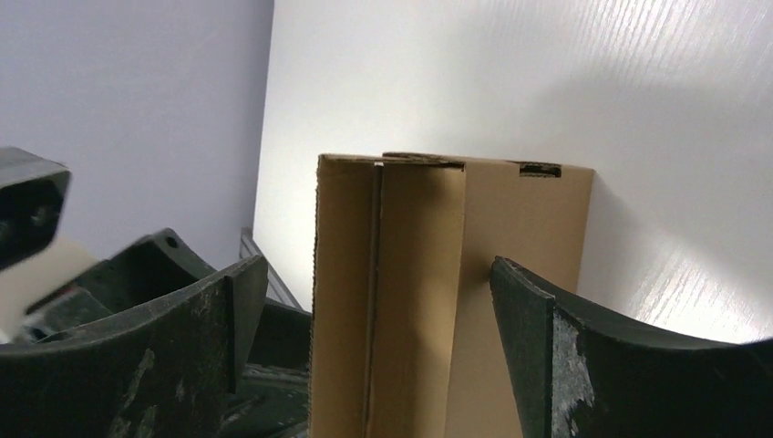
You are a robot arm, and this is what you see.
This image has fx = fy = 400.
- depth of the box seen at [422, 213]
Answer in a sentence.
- Looking through the camera, the box is about 14.1 centimeters away.
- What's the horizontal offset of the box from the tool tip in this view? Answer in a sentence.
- Lining my fingers up with the box takes a sideways move of 1.6 centimeters right.
